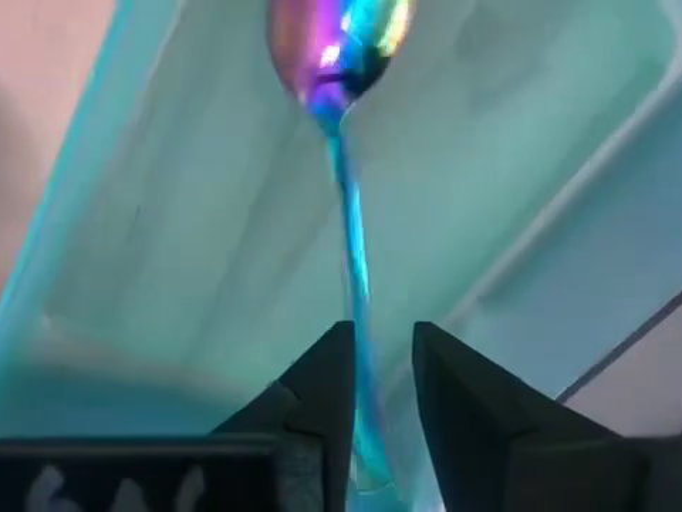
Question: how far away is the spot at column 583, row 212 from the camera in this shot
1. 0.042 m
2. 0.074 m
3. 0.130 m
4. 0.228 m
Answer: 4

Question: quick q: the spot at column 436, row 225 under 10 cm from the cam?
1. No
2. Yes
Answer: 1

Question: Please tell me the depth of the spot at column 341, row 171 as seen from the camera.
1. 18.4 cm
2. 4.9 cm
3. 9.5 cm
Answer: 1

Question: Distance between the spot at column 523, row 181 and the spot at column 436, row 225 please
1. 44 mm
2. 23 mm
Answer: 1

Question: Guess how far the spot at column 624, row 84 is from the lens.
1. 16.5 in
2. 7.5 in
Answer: 2

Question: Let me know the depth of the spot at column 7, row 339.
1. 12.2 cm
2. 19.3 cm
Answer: 2

